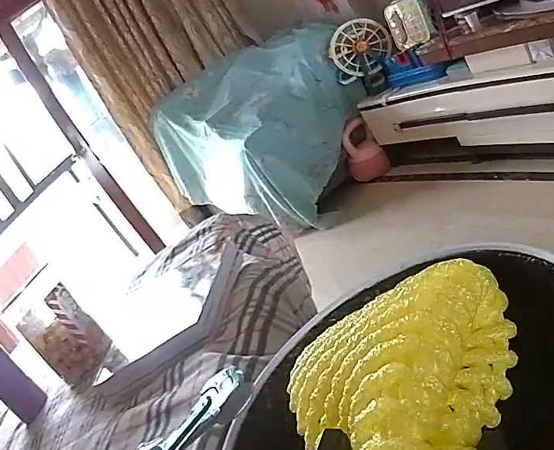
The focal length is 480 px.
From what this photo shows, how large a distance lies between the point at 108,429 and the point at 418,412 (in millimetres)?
386

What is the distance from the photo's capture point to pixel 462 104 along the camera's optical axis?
1.44 meters

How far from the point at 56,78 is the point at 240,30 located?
3.885 ft

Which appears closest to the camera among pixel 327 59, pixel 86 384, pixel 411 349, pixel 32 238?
pixel 411 349

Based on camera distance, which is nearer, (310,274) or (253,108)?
(310,274)

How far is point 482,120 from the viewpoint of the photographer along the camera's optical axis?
55.42 inches

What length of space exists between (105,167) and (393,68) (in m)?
1.75

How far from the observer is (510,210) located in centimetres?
121.5

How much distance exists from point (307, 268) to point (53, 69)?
2.27 metres

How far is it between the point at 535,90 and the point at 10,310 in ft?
4.29

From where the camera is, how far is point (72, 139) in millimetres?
2620

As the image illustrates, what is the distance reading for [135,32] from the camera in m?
2.55

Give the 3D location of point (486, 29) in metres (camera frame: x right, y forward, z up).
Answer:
(0.581, 1.278, 0.622)

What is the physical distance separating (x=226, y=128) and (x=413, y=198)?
864 millimetres

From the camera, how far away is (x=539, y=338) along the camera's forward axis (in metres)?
0.21

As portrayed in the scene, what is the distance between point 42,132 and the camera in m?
3.72

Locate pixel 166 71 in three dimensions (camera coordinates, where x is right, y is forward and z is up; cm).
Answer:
(-67.1, 265.3, 89.3)

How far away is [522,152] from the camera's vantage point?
1.38 meters

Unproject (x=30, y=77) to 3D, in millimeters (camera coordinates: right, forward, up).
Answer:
(-1493, 2491, 912)

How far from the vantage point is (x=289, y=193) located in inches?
75.01

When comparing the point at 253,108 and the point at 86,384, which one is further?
the point at 253,108

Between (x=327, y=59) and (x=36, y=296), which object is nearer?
(x=36, y=296)

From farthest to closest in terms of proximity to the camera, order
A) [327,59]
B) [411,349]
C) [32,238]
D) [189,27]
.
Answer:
[32,238] > [189,27] > [327,59] > [411,349]
